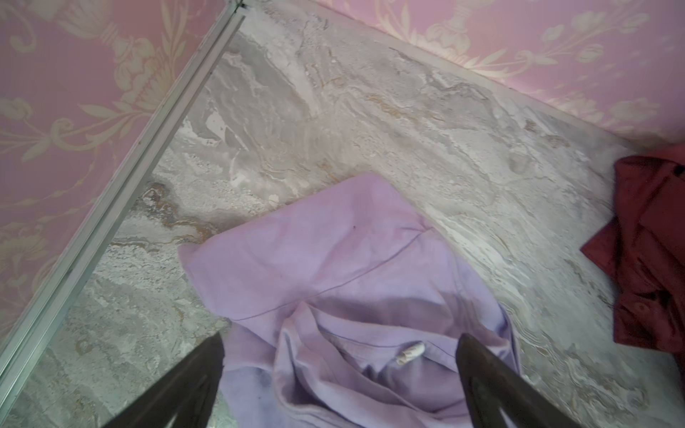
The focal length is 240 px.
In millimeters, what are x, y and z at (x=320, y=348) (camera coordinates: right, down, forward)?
(-16, 108, 200)

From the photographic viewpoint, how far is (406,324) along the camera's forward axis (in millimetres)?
227

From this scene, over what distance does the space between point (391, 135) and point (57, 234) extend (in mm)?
395

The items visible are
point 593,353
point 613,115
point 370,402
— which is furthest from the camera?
point 613,115

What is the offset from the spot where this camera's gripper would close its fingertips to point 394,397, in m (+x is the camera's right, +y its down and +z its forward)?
(0.043, 0.084, 0.091)

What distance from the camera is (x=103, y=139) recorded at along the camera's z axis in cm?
27.4

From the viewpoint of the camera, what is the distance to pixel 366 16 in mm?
361

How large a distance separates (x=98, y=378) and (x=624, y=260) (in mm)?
566

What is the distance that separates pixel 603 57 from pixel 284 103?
404 millimetres

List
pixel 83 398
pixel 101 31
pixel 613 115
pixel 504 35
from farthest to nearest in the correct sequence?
pixel 613 115 → pixel 504 35 → pixel 101 31 → pixel 83 398

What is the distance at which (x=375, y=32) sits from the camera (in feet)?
1.166

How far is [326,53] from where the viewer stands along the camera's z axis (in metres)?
0.328

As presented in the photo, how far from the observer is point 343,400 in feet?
0.563

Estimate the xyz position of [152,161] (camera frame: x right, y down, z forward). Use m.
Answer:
(-0.211, -0.052, 0.271)

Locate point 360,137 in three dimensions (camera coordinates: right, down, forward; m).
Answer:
(0.026, -0.086, 0.305)

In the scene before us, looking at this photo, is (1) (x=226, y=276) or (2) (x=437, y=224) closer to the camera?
(1) (x=226, y=276)

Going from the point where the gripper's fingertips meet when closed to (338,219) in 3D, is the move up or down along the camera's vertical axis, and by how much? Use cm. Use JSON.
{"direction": "up", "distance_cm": 4.2}

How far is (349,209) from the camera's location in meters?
0.259

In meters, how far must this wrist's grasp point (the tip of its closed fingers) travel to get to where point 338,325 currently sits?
0.124

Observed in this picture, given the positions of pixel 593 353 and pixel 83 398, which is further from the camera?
pixel 593 353

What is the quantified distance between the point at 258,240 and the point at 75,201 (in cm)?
22.2

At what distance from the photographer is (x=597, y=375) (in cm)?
26.9

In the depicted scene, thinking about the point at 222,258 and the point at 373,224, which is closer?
the point at 222,258

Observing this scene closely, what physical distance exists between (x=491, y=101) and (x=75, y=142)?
50.5 cm

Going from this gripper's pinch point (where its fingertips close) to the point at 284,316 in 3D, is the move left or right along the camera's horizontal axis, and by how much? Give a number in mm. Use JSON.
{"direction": "left", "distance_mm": 49}

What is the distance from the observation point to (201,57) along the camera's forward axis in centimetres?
33.7

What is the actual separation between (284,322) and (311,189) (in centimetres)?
13.8
